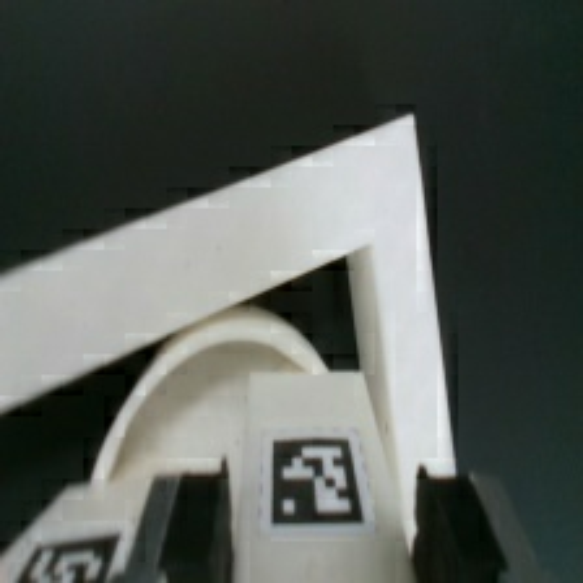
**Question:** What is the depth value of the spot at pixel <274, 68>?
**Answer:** 15.5 cm

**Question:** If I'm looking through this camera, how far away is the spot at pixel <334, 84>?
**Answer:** 16.0 cm

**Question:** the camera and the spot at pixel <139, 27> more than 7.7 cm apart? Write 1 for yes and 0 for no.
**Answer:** 1

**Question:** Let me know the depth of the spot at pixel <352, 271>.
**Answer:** 15.8 cm

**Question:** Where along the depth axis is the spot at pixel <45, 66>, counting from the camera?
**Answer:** 14.1 cm

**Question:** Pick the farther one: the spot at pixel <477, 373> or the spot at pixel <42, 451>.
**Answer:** the spot at pixel <477, 373>

